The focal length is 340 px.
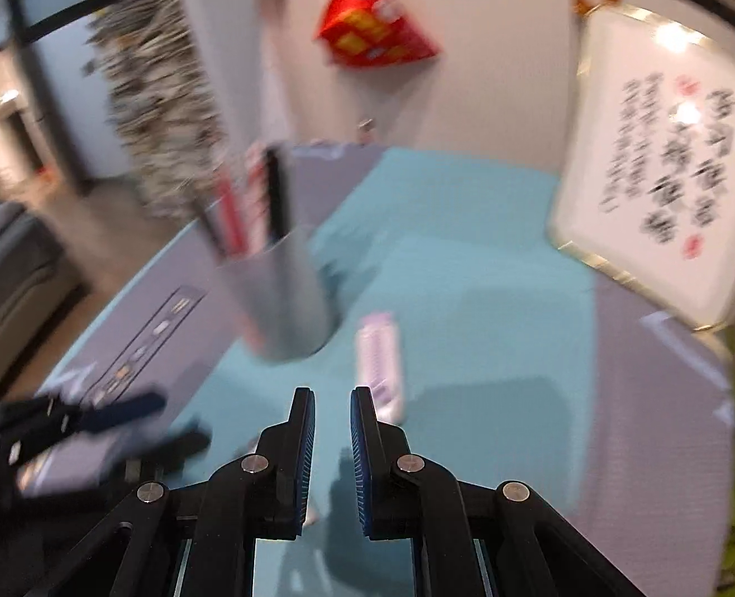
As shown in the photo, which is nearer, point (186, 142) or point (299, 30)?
point (299, 30)

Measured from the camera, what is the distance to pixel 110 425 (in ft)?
0.447

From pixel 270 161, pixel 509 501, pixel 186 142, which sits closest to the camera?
pixel 509 501

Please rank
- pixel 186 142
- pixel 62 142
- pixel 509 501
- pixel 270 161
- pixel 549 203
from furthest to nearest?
pixel 62 142
pixel 186 142
pixel 549 203
pixel 270 161
pixel 509 501

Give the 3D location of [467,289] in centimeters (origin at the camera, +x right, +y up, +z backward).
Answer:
(7.6, 0.7, -25.4)

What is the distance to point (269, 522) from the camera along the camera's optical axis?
6.3 centimetres

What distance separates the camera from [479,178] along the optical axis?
0.362 metres

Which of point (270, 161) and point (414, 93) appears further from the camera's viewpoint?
point (414, 93)

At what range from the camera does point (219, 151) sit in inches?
37.33

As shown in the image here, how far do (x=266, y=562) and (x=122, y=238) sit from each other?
6.168 feet

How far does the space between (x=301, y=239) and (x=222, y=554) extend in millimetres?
161

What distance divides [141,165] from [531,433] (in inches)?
66.29

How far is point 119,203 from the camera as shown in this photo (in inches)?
72.00

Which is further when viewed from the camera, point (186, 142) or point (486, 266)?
point (186, 142)

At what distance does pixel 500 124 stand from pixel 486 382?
19.95 inches

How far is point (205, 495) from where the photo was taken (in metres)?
0.061

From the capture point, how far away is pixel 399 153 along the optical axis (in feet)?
1.402

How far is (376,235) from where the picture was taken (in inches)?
12.21

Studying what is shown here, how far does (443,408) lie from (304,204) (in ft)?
0.872

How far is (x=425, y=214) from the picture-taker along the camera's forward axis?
324 mm

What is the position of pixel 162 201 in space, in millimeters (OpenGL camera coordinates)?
(-944, 466, -1359)

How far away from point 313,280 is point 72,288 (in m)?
1.519

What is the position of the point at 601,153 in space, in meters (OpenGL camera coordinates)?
(0.199, 0.121, -0.221)
